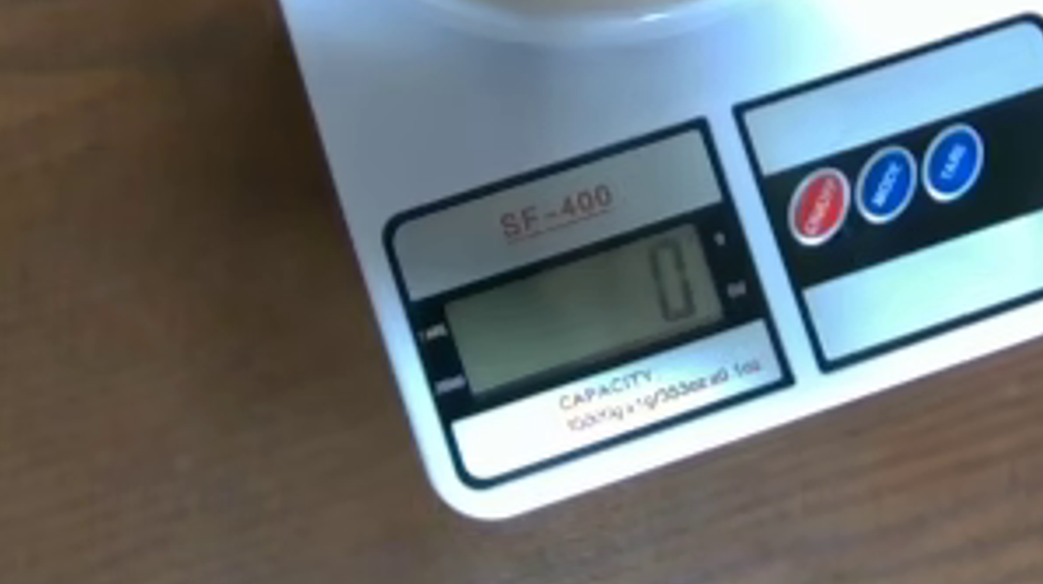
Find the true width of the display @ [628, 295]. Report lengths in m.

0.020 m, roughly.

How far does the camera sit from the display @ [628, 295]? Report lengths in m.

Roughly 0.222 m from the viewpoint.

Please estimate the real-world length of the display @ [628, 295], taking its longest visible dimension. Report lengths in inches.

Best guess, 2.0 in.

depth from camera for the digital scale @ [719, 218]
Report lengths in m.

It's about 0.224 m away.

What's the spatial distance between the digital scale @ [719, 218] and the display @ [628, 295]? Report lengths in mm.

Roughly 24 mm.

